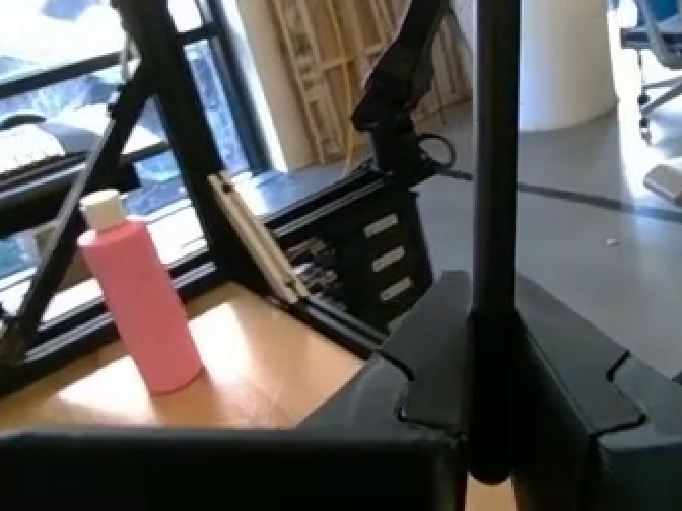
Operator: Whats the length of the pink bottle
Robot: The actual length of the pink bottle is close to 0.167 m.
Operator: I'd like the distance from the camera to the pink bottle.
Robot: Along the camera's viewing axis, the pink bottle is 0.476 m out.
